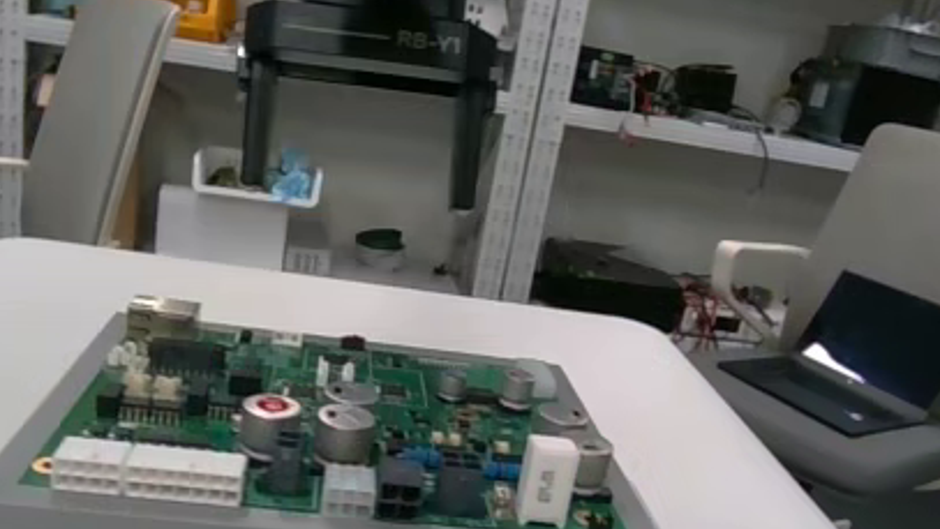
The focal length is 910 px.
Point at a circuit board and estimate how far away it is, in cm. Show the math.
Position in the image: (292, 428)
Edge pixels: (31, 419), (628, 483)
Span in the image = √((628 - 31)² + (483 - 419)²) = 600 px
Physical span ≈ 19.3 cm
Distance = focal length × physical span / span in the image = 910 × 19.3 / 600 = 29.3 cm
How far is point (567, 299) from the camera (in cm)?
314.5
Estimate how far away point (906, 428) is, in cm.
163.4
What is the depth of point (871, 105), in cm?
283.2
